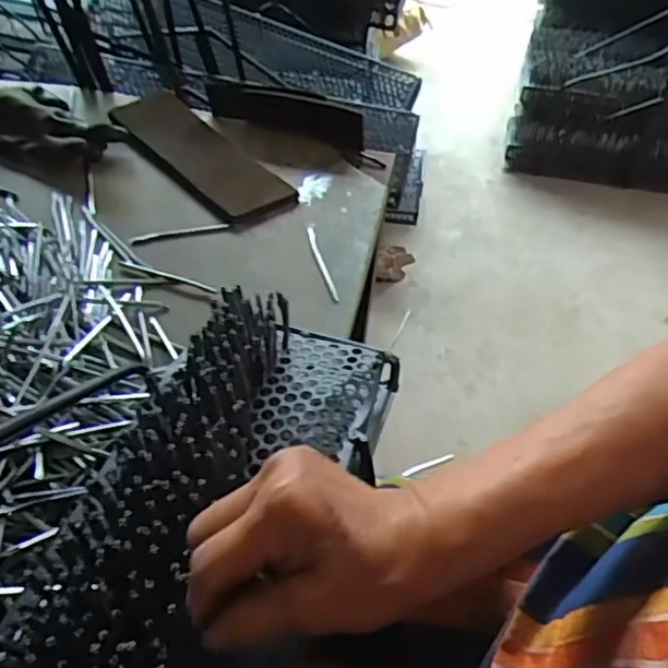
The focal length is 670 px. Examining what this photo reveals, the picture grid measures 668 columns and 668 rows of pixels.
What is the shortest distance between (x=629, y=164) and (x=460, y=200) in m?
0.414

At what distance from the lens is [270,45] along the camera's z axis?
3.761 ft

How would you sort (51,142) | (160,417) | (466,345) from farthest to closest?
(466,345)
(51,142)
(160,417)

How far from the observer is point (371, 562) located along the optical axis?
27.9 centimetres

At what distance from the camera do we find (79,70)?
2.708 ft

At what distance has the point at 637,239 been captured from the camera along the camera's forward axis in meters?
1.516

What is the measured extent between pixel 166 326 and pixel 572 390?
868 mm

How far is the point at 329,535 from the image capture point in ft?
0.906

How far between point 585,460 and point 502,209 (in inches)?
50.82

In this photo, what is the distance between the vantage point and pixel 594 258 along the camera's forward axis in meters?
1.439

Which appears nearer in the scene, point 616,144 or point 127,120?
point 127,120

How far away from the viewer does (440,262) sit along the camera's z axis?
1.422 meters

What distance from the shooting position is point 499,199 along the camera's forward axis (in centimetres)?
155.1

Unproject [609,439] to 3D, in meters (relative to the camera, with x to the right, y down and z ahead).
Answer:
(0.126, 0.048, 0.307)

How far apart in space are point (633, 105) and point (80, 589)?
1.522 metres

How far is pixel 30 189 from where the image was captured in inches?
28.24

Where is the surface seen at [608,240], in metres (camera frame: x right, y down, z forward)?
(0.612, -0.208, 1.498)

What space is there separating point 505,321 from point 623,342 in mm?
225

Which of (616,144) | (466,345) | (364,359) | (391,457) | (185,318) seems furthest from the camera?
(616,144)

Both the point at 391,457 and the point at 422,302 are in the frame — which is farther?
the point at 422,302

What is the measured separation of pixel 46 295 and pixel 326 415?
1.022ft

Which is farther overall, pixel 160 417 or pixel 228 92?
pixel 228 92

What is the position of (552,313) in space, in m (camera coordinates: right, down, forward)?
(0.436, -0.040, 1.337)
